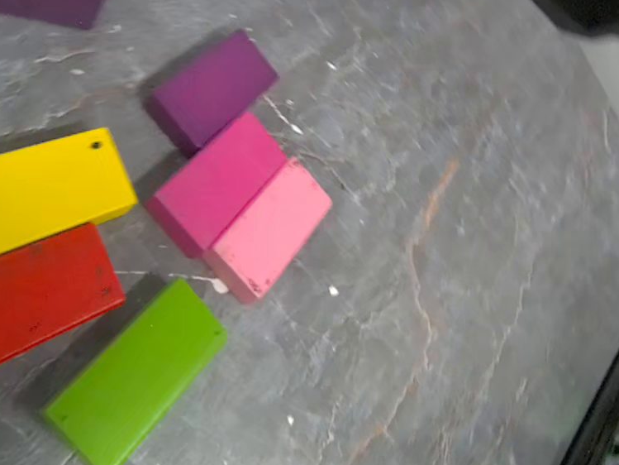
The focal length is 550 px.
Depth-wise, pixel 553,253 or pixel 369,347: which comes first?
Closer: pixel 369,347
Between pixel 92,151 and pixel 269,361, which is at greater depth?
Pixel 269,361 is further away.
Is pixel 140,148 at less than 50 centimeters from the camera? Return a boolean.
true
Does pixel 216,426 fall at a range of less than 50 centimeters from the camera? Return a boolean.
true
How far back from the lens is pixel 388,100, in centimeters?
32.3 centimeters from the camera.
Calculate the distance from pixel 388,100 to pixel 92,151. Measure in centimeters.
roughly 17.9 centimeters
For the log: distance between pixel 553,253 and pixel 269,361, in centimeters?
roughly 23.2 centimeters
